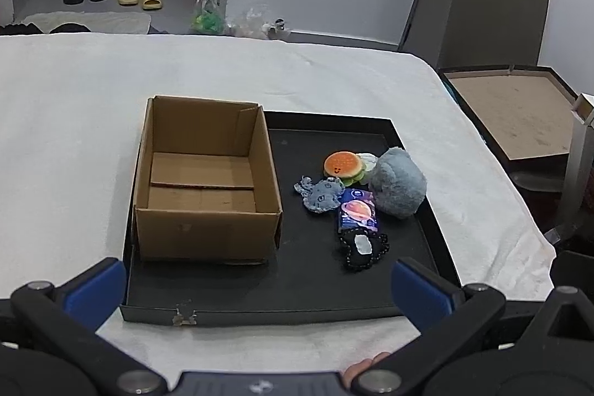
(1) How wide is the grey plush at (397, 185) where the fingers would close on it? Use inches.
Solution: Approximately 3.1 in.
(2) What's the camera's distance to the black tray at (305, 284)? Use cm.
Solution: Approximately 48.7 cm.
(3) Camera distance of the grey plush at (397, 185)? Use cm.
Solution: Approximately 54.3 cm.
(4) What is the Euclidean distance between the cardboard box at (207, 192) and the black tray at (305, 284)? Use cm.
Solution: Approximately 18.3 cm.
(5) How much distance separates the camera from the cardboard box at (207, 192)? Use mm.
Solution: Approximately 562 mm.
